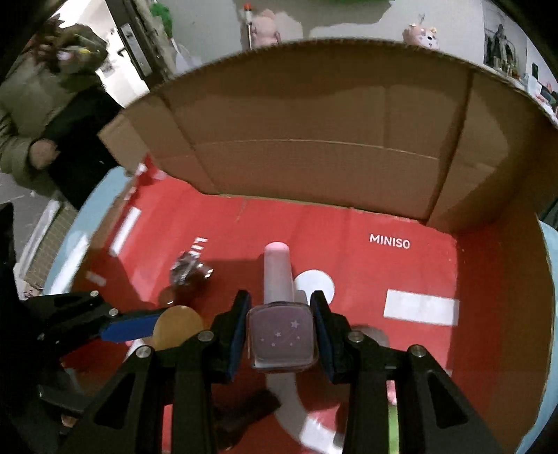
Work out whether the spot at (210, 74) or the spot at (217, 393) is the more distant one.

Looks like the spot at (217, 393).

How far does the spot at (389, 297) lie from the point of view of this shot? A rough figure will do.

Somewhere near 14 cm.

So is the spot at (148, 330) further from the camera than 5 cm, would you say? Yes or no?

Yes.

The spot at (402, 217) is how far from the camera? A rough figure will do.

I'd estimate 16 cm.

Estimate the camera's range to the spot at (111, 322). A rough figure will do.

About 9 cm from the camera.

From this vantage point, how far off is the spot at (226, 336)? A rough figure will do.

Its depth is about 8 cm.

